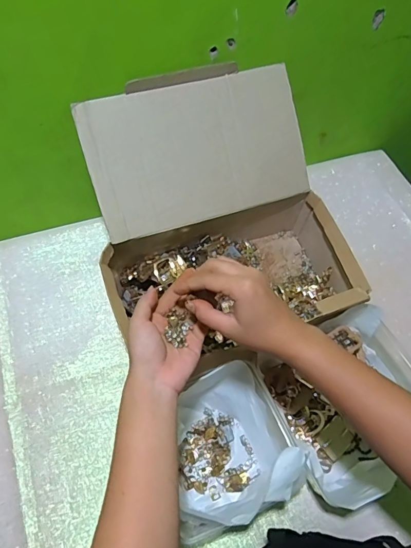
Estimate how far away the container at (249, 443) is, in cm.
48.0
